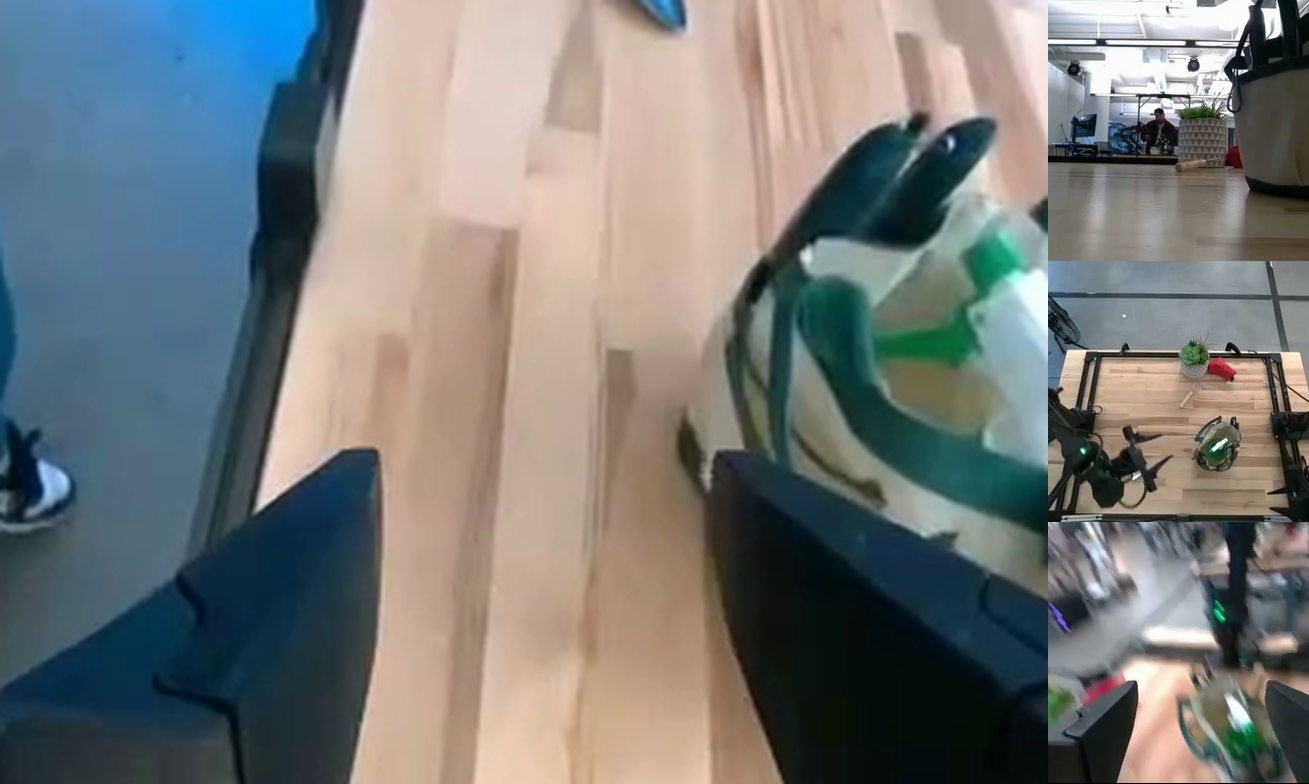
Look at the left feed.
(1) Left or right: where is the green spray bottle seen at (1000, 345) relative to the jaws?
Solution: Right
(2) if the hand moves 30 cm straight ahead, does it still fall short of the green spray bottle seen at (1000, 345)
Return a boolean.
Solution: False
